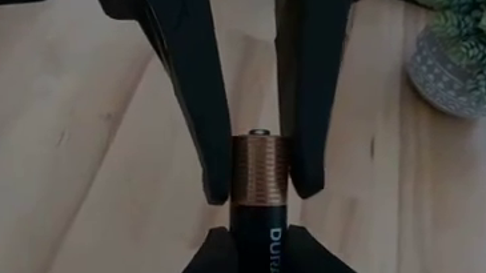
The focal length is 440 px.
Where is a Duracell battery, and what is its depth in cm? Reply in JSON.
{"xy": [261, 247], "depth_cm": 9.7}
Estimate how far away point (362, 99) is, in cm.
35.9
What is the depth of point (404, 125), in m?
0.35
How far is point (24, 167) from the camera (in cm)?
26.8
